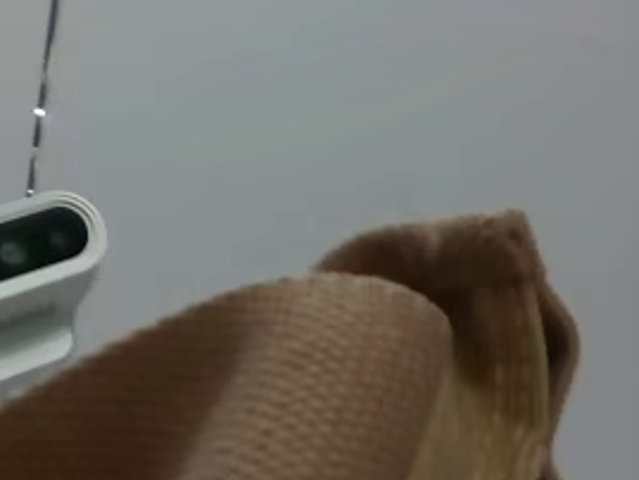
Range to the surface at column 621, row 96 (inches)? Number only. 34.5
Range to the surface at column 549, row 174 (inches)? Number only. 33.6
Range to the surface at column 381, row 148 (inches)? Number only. 32.6
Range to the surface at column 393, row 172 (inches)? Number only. 32.6
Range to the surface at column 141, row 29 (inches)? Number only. 31.4
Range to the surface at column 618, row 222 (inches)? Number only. 33.9
